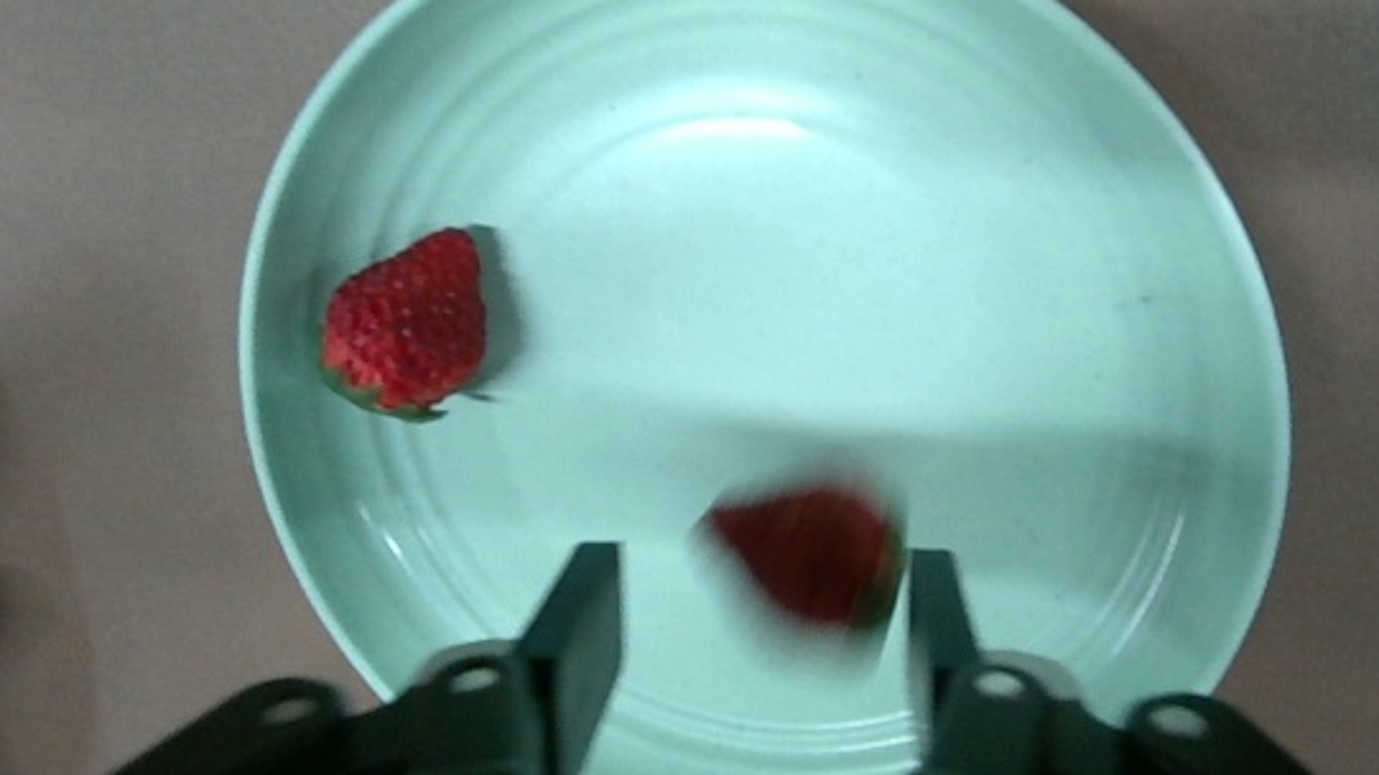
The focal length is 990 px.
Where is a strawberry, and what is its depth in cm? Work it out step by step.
Pixel: (404, 327)
Edge pixels: (404, 251), (404, 416)
Apparent span = 416 − 251 = 165 px
Real span ≈ 3.2 cm
Distance from the camera = focal length × real span ÷ apparent span = 990 × 3.2 ÷ 165 = 19.2 cm
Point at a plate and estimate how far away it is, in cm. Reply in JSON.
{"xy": [811, 189], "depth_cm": 19.1}
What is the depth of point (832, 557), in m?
0.19
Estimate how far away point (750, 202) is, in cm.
19.3
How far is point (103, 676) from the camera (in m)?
0.26
